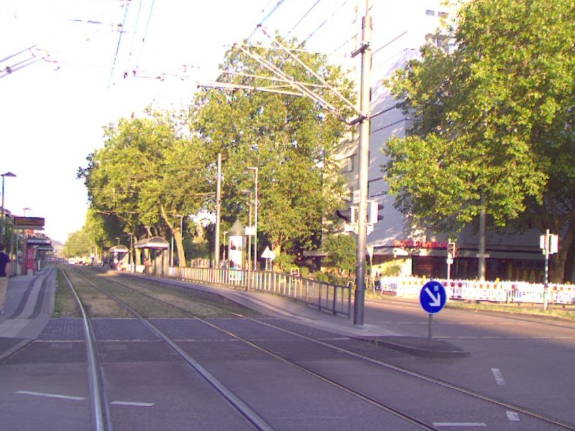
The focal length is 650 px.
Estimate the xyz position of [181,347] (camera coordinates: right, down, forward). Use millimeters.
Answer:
(-1826, 2186, 10928)

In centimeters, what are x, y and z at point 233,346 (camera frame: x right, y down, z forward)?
(-97, 225, 1144)

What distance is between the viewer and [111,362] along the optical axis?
30.1 feet

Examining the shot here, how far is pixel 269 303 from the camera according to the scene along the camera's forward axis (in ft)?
72.3

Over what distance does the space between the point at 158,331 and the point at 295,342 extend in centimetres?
323

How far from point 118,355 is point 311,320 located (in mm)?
7988

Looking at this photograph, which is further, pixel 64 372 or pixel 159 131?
pixel 159 131

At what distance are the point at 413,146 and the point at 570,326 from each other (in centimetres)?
1999

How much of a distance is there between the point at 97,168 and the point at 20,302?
56.5m

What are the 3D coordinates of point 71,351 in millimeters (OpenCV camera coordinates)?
(-3483, 2104, 10136)

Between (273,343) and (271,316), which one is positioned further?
(271,316)

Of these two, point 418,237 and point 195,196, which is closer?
point 418,237

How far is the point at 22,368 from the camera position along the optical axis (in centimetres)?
840

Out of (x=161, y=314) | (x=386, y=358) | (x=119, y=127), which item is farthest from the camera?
(x=119, y=127)

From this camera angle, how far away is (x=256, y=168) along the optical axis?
180 ft

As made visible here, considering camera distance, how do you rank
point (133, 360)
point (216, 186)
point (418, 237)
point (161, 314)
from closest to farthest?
point (133, 360) → point (161, 314) → point (418, 237) → point (216, 186)

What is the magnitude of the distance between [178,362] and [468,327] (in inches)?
398

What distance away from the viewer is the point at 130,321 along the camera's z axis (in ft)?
50.2

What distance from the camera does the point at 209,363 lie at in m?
9.37

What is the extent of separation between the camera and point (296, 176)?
57.2 m

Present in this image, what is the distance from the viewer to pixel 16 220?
34.2m

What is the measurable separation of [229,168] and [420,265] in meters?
19.2

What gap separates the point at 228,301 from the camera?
23.8 metres
